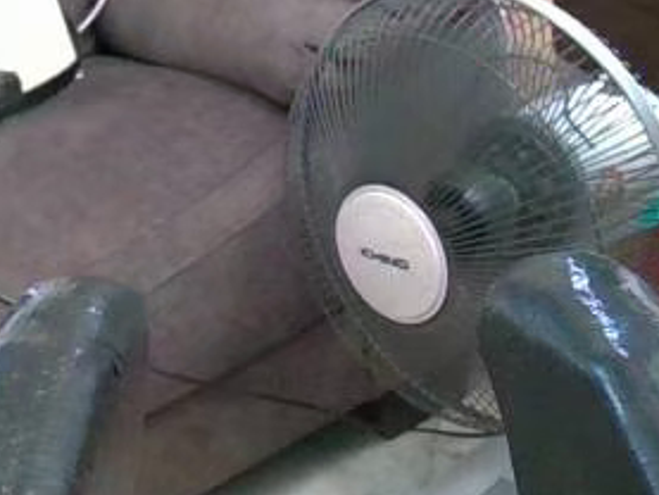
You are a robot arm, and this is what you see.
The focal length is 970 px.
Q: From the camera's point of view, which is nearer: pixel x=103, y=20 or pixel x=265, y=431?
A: pixel x=265, y=431
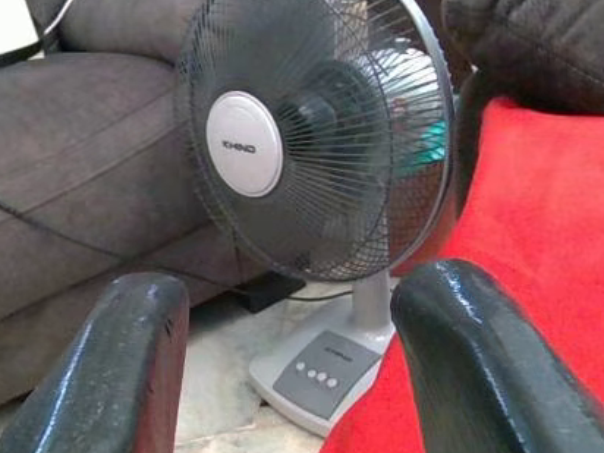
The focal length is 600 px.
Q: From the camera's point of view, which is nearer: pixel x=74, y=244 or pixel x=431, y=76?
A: pixel x=431, y=76
